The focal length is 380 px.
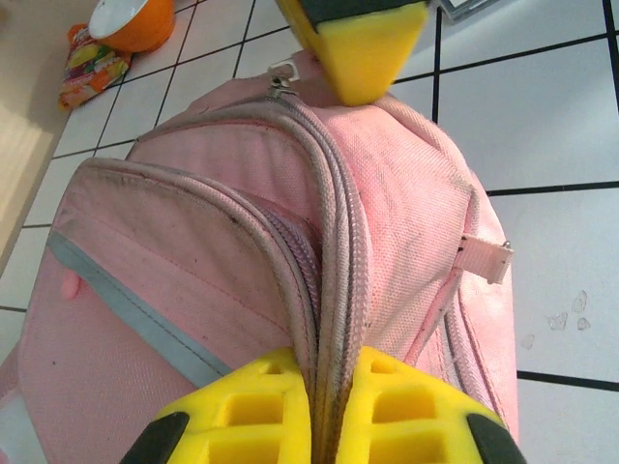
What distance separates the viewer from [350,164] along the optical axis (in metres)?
0.10

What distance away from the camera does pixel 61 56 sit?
564 mm

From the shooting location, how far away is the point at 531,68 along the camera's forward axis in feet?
0.79

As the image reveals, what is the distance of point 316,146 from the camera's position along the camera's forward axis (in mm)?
102

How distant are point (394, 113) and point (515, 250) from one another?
123mm

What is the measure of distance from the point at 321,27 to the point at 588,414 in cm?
19.5

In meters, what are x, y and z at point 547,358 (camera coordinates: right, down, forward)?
(0.116, 0.060, 0.183)

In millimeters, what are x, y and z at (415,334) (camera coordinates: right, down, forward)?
(32, 30, 114)

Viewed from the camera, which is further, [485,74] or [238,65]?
[238,65]

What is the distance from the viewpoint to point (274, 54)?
14.52 inches

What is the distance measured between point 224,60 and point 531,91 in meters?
0.30

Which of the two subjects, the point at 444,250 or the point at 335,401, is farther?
the point at 444,250

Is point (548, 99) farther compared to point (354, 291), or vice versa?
point (548, 99)

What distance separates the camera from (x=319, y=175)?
3.82 inches

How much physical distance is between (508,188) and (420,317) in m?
0.15

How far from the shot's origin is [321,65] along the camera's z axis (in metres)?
0.13

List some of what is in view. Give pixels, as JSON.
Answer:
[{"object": "backpack", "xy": [204, 291]}]

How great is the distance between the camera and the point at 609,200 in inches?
7.69
